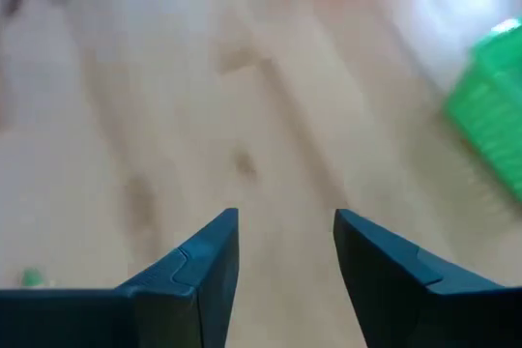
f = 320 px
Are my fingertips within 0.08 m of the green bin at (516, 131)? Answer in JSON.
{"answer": false}
